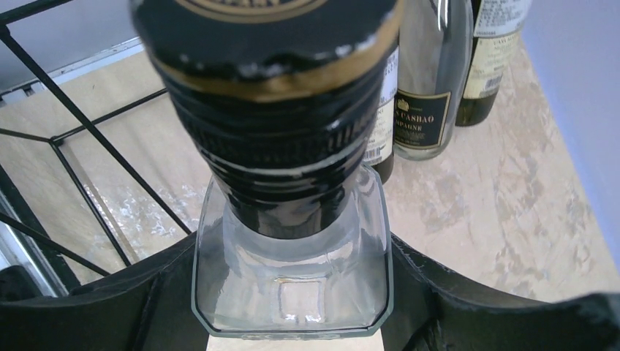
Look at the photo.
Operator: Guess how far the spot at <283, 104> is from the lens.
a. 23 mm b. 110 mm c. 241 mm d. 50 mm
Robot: d
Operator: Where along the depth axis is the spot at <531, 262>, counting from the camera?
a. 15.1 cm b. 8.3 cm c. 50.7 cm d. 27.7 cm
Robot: c
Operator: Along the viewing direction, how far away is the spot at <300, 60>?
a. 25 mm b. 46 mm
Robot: b
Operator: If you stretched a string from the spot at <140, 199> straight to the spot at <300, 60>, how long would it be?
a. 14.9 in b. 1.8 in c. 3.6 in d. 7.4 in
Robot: a
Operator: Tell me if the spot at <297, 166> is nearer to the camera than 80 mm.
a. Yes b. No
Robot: a
